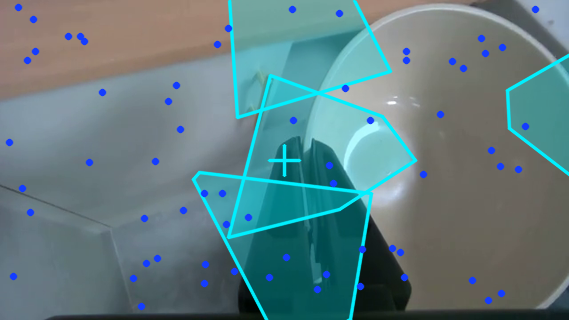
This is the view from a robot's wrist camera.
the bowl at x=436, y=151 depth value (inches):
6.7
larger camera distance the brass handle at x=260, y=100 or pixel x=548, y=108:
brass handle at x=260, y=100
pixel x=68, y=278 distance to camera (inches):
21.1
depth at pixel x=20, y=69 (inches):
9.4
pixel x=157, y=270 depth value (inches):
34.9
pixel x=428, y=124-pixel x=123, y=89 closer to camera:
pixel x=428, y=124
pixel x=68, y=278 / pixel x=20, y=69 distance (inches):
18.0
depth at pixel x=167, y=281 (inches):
35.0
